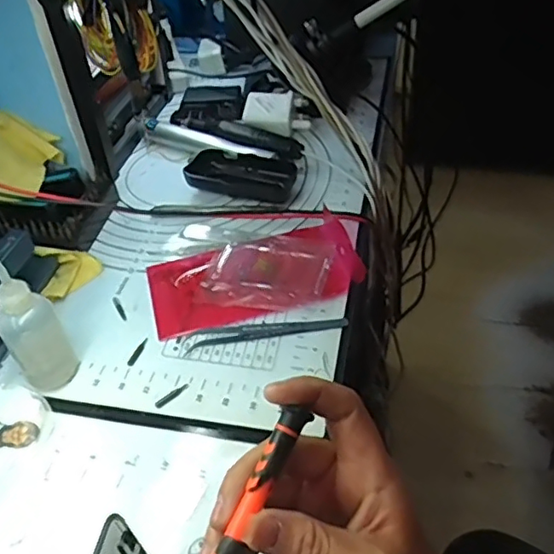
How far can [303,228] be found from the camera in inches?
20.65

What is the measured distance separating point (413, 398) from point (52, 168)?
91.2 cm

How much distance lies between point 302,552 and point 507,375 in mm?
1165

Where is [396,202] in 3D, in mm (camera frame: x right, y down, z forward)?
(185, -115, 912)

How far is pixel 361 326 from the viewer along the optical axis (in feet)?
2.257

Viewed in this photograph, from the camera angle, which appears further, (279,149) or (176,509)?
(279,149)

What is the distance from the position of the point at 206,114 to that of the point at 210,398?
0.372 metres

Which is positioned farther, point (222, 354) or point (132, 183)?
point (132, 183)

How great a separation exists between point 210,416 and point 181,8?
23.53 inches

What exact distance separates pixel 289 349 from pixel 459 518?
0.795m

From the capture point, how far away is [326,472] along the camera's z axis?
0.304 m

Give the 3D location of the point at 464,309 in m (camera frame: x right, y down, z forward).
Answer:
(0.460, 0.080, 1.441)

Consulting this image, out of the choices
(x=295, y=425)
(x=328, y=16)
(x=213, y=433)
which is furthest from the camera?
(x=328, y=16)

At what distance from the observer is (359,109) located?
27.19 inches

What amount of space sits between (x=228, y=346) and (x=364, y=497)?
0.186 meters

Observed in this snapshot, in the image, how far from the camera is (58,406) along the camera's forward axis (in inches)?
16.40

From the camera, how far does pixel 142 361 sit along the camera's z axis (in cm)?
44.3

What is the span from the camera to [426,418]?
4.001 feet

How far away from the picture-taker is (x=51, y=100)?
53.1 centimetres

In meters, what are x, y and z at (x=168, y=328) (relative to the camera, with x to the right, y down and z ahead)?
(-0.085, 0.040, 0.462)

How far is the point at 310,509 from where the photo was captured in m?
0.308

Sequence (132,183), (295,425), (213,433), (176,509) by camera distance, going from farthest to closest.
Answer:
(132,183) → (213,433) → (176,509) → (295,425)

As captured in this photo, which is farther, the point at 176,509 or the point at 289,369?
the point at 289,369
